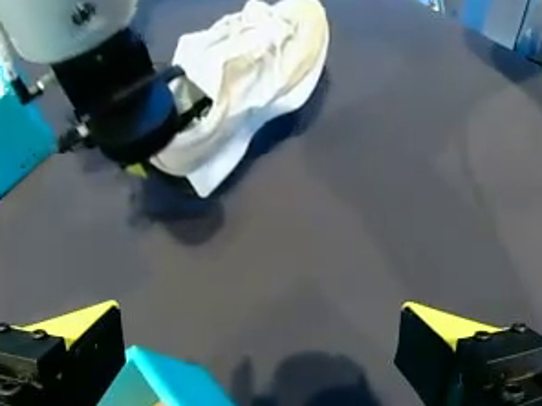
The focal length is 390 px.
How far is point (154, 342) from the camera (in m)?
0.372
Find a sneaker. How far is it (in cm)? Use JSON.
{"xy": [257, 61], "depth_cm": 39.7}
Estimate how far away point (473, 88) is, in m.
0.496
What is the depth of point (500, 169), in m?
0.418
